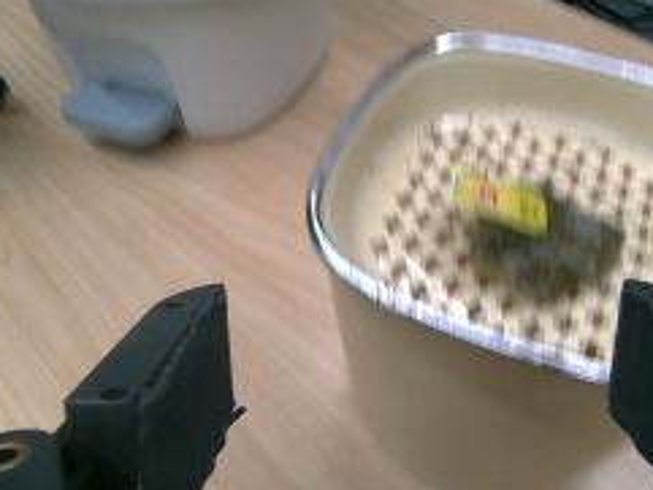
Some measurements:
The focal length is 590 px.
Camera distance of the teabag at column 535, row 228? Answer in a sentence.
Along the camera's viewing axis, the teabag at column 535, row 228 is 19 cm out.
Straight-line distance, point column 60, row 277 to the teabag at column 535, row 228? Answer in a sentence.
Going straight from point column 60, row 277 to the teabag at column 535, row 228 covers 26 cm.
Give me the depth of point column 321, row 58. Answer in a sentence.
From where the picture was taken, point column 321, row 58 is about 45 cm away.
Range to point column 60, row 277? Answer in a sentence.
Point column 60, row 277 lies at roughly 34 cm from the camera.
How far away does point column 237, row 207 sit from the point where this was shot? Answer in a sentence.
The distance from the camera to point column 237, row 207 is 36 cm.
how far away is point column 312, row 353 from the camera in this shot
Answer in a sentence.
The depth of point column 312, row 353 is 30 cm.
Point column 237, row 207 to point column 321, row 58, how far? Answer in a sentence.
Going straight from point column 237, row 207 to point column 321, row 58 covers 15 cm.
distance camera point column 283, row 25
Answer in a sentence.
In camera coordinates, point column 283, row 25 has a depth of 37 cm.
